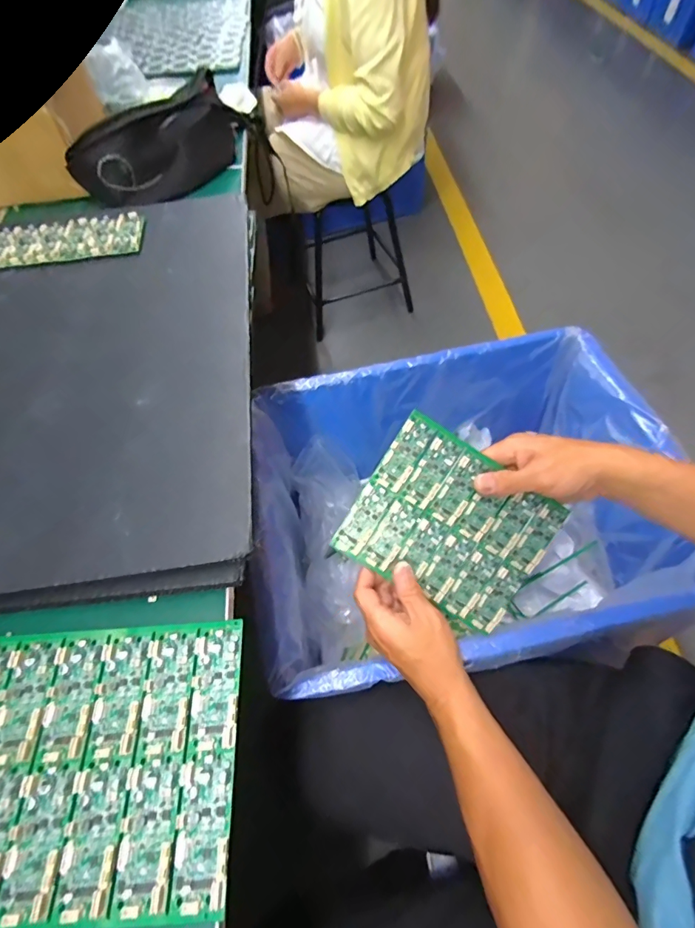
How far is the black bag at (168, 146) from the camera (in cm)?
62.9
